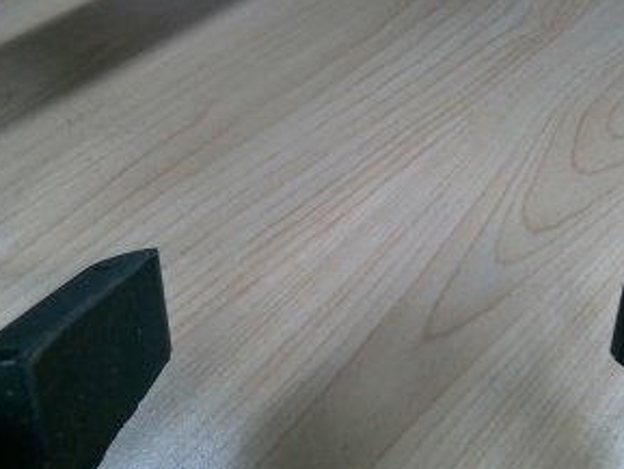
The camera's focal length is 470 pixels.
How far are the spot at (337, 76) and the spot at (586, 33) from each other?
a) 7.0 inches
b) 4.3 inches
a
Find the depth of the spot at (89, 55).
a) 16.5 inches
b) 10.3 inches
a
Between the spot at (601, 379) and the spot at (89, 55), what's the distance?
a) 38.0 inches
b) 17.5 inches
b
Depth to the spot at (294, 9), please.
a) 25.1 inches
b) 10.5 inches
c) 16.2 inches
c
